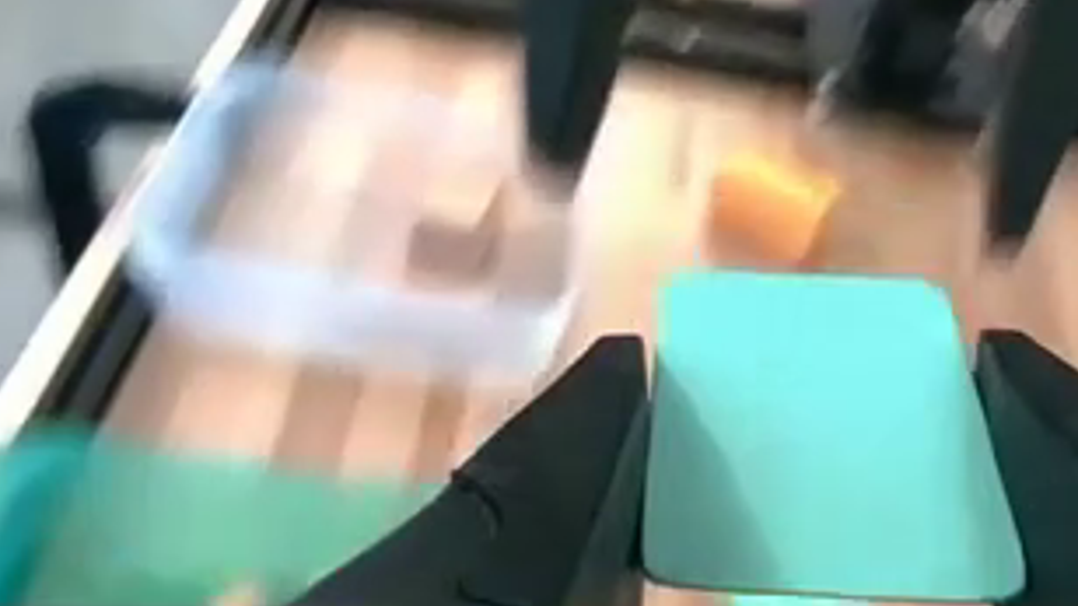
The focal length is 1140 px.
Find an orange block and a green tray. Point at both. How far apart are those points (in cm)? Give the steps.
Orange block: pixel (775, 201), depth ≈ 59.8 cm
Green tray: pixel (89, 527), depth ≈ 41.6 cm
Difference across the image ≈ 29.0 cm
Depth difference = 59.8 - 41.6 = 18.2 cm
Straight-line distance = √(difference across the image² + depth difference²) = √(29.0² + 18.2²) = 34.2 cm
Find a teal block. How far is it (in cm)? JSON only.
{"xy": [820, 471], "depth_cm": 9.2}
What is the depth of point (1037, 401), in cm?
8.9
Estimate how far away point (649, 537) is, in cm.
8.8
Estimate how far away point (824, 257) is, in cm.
61.1
